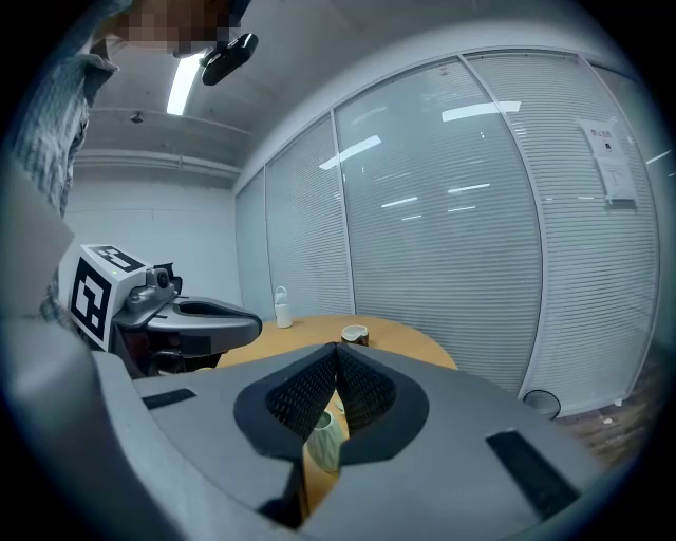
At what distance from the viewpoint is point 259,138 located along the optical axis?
5.831 feet

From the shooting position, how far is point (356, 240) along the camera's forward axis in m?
1.035

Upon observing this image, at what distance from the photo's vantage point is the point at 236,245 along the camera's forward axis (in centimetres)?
234.7

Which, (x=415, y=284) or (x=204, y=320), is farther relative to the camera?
(x=415, y=284)

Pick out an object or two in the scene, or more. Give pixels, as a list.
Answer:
- vase [323, 440]

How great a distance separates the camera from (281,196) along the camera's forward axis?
4.933 ft

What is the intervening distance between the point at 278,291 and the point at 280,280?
790 millimetres

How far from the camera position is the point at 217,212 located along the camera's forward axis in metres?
2.167

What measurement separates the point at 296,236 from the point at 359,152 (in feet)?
2.793

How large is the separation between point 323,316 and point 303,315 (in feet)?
1.717

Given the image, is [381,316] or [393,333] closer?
[393,333]

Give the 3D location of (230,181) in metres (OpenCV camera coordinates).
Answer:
(-1.911, -1.519, 2.326)

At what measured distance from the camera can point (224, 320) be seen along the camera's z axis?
0.400ft

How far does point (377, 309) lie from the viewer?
978mm

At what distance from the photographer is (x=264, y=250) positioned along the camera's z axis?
1.753 m

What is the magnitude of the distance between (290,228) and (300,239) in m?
0.178

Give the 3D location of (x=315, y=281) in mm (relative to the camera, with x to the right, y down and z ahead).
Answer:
(-187, 123, 1286)
